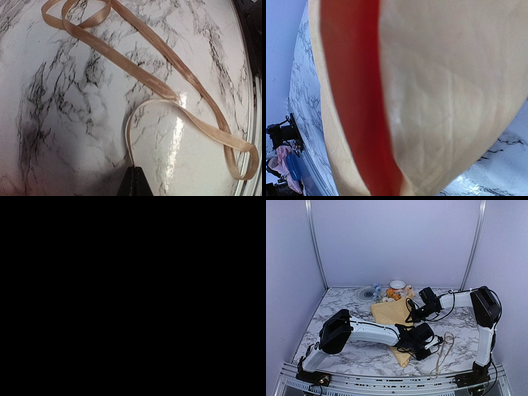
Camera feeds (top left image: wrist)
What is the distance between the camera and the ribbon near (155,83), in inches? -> 4.4 inches
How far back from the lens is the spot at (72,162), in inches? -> 3.7 inches
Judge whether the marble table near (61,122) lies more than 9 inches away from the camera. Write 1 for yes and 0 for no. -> 0
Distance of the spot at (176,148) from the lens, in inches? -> 4.0 inches
